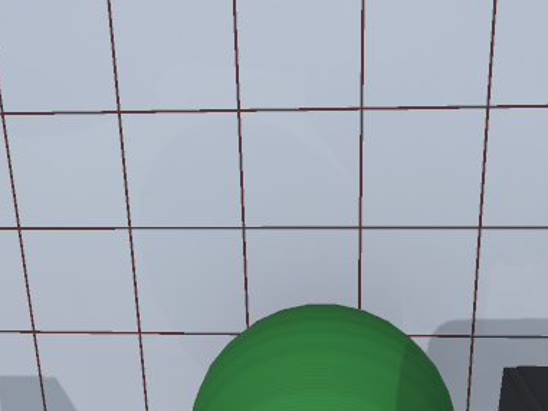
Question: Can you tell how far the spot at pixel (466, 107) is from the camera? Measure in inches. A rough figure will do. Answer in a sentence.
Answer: Along the camera's viewing axis, the spot at pixel (466, 107) is 4 inches out.

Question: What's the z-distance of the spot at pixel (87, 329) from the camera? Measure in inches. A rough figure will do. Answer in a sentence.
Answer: The spot at pixel (87, 329) lies at roughly 5 inches from the camera.

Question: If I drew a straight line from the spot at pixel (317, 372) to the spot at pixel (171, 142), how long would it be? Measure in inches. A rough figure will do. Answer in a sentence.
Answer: Measured in 3D, the distance from the spot at pixel (317, 372) to the spot at pixel (171, 142) is 2 inches.

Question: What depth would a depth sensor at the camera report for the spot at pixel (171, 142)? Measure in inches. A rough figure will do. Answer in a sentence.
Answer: The camera depth at the spot at pixel (171, 142) is 5 inches.

